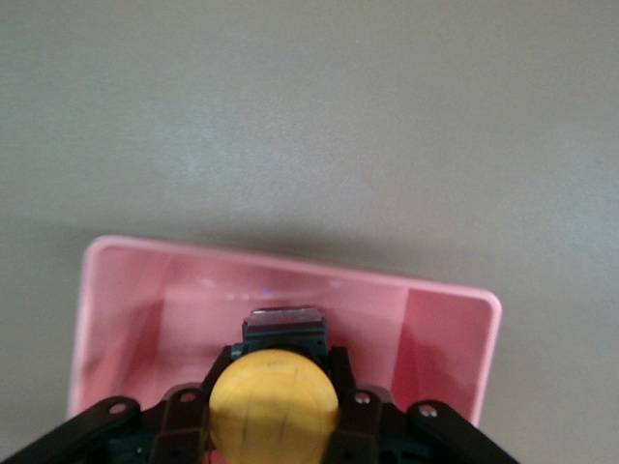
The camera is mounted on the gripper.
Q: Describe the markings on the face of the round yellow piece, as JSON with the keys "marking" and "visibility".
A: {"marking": "thin lines", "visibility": "faint"}
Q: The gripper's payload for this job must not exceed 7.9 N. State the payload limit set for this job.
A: 7.9 N
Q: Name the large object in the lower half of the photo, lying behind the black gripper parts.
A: pink rectangular plastic bin
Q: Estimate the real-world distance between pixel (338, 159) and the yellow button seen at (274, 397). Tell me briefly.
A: Roughly 12.4cm.
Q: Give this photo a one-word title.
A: Container
